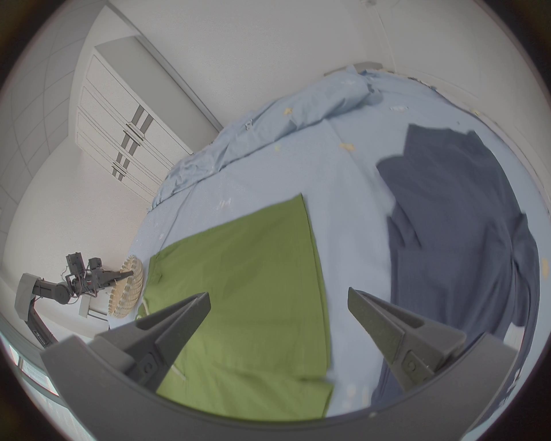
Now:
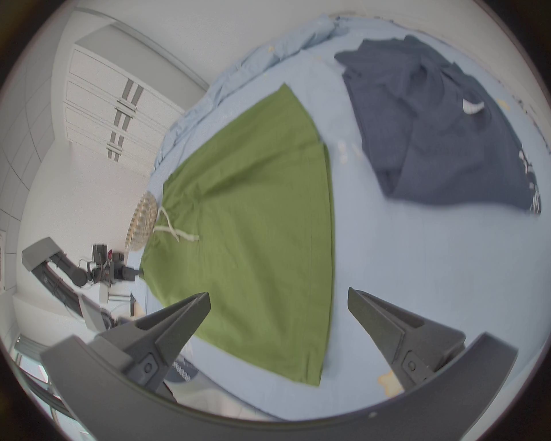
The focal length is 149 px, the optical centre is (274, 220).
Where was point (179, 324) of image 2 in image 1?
on the gripper
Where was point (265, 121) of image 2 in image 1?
[267, 268]
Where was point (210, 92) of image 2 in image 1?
[214, 148]
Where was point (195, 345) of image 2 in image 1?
out of view
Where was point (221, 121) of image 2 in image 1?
[218, 207]
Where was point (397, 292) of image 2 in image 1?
out of view
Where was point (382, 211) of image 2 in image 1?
out of view
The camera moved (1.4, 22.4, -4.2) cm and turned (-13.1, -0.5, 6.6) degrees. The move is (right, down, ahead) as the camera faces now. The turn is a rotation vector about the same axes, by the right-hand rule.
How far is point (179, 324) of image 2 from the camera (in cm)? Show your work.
Same point in image 1: it moves with the camera, so can't triangulate
Estimated depth ~ 5.4 cm
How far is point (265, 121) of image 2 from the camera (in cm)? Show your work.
Same point in image 1: (267, 268)
Lens distortion: too large to triangulate
Estimated depth ~ 26.8 cm
